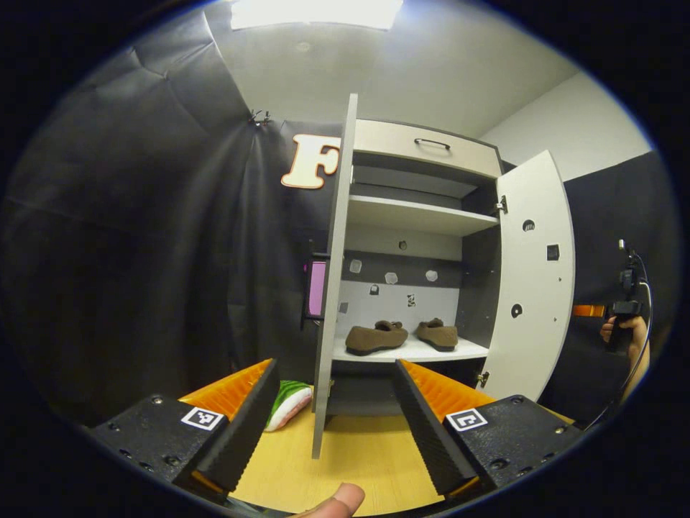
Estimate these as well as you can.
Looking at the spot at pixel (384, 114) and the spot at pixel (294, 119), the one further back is the spot at pixel (384, 114).
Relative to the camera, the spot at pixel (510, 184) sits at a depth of 49 cm.
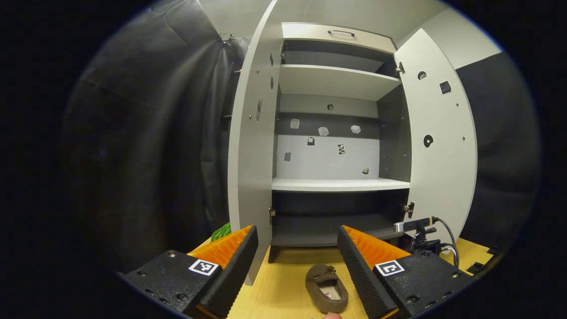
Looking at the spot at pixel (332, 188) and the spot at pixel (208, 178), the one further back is the spot at pixel (208, 178).
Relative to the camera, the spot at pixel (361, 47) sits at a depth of 43 cm.
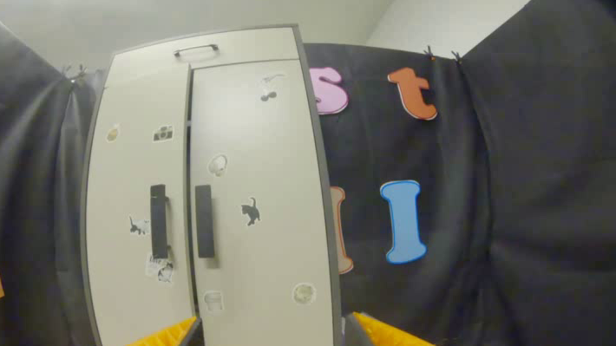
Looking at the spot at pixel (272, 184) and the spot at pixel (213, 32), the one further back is the spot at pixel (213, 32).
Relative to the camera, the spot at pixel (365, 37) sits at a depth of 235 cm.
